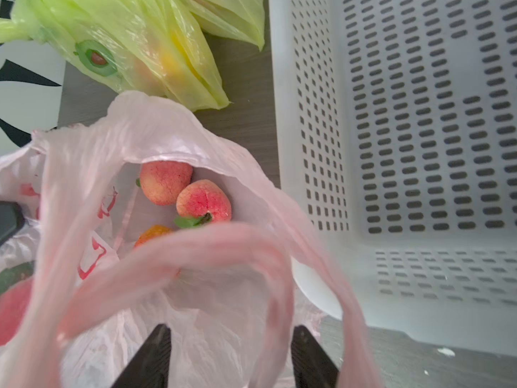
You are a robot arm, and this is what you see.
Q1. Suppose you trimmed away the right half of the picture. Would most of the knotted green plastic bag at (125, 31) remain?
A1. yes

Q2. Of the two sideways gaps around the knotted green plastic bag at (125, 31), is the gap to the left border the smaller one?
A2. yes

